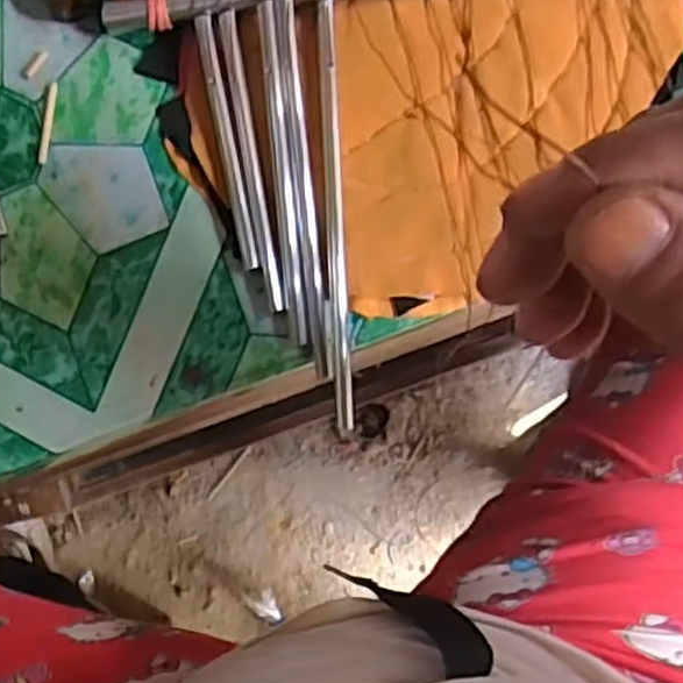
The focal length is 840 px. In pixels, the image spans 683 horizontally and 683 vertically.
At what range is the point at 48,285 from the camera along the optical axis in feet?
1.110

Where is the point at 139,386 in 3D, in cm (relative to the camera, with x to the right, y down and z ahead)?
(-8.3, 1.8, 33.3)

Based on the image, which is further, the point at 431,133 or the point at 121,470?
the point at 121,470

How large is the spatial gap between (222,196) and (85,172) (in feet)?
0.190

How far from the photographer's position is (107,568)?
88.8cm

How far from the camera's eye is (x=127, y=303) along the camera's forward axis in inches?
13.34

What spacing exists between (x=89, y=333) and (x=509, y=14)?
195mm

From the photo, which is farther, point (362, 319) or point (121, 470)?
point (121, 470)

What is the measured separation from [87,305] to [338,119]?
0.391 ft

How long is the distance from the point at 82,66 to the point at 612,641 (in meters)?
0.354

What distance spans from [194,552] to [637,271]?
80.5 centimetres

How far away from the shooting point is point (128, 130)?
350mm

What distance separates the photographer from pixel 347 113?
34.9 cm

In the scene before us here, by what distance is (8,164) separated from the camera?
1.131 ft

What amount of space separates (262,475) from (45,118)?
0.625 meters

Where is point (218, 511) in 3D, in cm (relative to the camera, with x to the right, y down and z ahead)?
(-14.0, 18.9, 90.8)

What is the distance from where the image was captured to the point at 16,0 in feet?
1.165

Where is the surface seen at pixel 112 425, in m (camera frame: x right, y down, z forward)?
(-0.095, 0.034, 0.332)

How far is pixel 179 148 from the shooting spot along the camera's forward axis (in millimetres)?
349

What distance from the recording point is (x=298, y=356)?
33.7 cm

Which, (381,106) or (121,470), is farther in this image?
(121,470)
